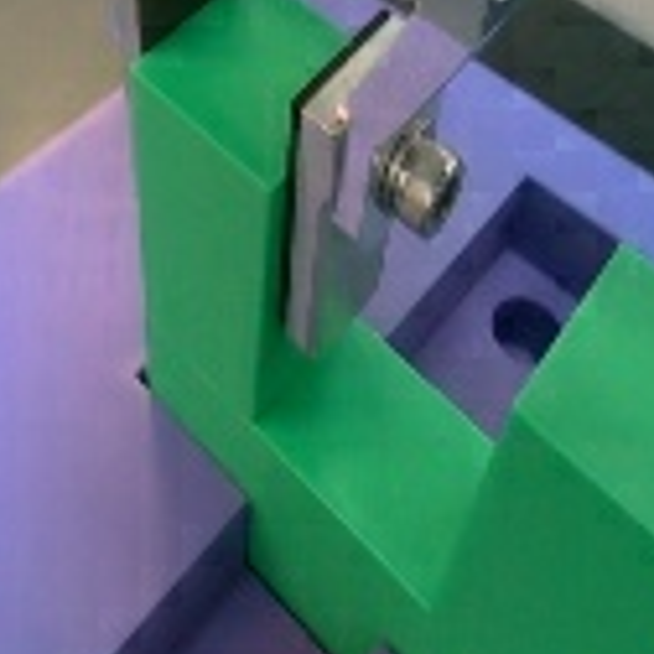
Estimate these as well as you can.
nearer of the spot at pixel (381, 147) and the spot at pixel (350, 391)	The spot at pixel (381, 147).
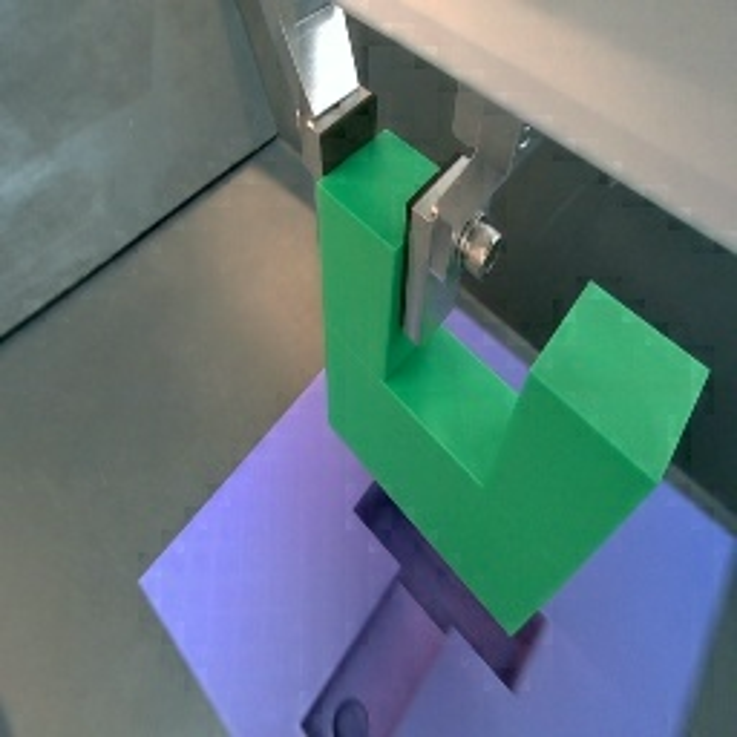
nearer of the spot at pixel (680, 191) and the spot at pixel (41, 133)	The spot at pixel (680, 191).
